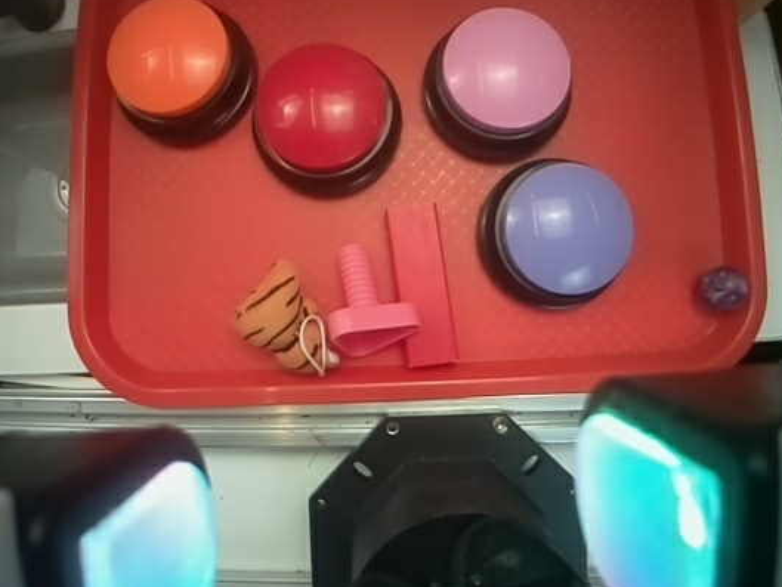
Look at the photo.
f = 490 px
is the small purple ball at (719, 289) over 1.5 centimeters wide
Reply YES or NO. YES
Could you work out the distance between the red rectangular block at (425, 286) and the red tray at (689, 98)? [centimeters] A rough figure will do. 20 centimeters
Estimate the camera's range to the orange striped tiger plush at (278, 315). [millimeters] 242 millimeters
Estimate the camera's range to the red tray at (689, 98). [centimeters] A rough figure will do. 29 centimeters
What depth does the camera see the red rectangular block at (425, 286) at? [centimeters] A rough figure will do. 27 centimeters
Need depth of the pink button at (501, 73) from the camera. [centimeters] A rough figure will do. 25 centimeters
